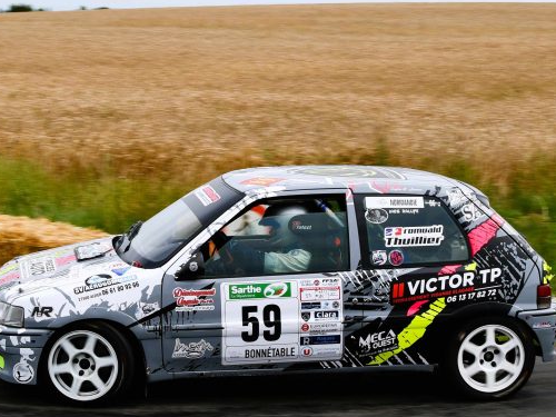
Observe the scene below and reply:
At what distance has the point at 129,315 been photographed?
7069 mm

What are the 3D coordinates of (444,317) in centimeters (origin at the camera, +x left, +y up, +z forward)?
(-110, -72, 745)

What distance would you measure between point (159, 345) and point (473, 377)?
2.12 m

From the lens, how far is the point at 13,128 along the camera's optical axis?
69.8 feet

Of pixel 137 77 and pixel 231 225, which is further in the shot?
pixel 137 77

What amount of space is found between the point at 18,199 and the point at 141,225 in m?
5.11

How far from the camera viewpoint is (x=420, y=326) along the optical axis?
744cm

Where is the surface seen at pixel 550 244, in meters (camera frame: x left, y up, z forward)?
(-2.93, -0.38, 12.20)

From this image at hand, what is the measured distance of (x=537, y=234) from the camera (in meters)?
12.5

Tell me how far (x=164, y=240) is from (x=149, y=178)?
28.0ft

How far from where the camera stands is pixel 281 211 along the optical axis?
7.39 m

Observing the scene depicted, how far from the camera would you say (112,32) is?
4670 cm

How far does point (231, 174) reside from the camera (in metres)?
8.26

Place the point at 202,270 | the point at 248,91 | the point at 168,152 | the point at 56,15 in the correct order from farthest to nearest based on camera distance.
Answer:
the point at 56,15, the point at 248,91, the point at 168,152, the point at 202,270

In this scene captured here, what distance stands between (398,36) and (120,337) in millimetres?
40192

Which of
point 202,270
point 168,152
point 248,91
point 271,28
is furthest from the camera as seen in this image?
point 271,28

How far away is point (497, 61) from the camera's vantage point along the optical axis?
35478mm

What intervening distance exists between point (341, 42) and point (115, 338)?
36407 mm

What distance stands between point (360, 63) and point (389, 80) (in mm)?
4455

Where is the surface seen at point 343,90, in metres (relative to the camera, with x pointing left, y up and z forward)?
(-1.68, 3.06, 28.97)

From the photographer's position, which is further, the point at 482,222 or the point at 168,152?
the point at 168,152

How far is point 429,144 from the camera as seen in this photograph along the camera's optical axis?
65.5 ft

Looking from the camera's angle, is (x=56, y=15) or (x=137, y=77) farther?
(x=56, y=15)
